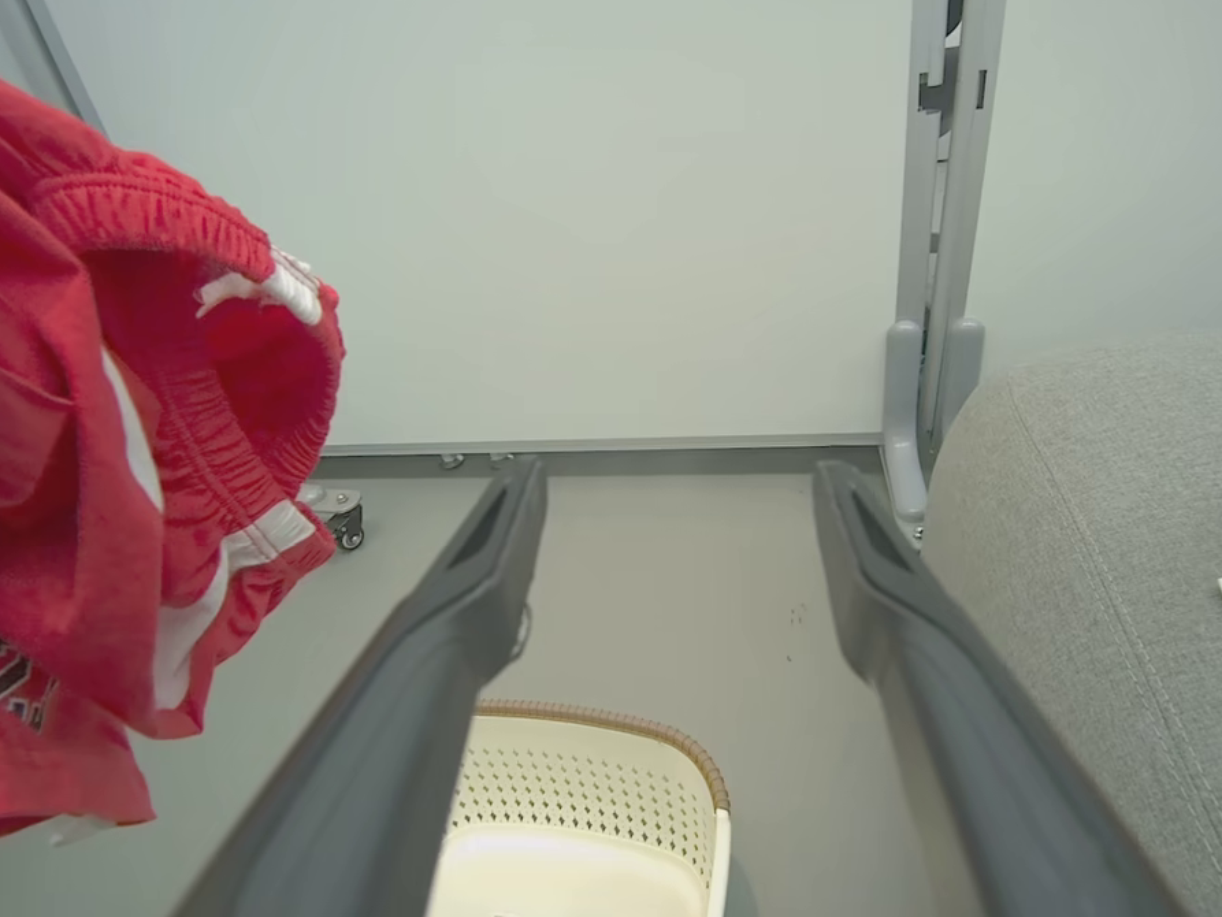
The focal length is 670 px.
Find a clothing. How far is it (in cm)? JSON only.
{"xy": [60, 348], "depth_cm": 14.0}
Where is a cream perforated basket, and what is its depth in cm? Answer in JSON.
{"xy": [590, 827], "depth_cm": 55.3}
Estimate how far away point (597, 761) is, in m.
0.522
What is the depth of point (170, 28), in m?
0.740
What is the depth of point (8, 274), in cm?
13.9
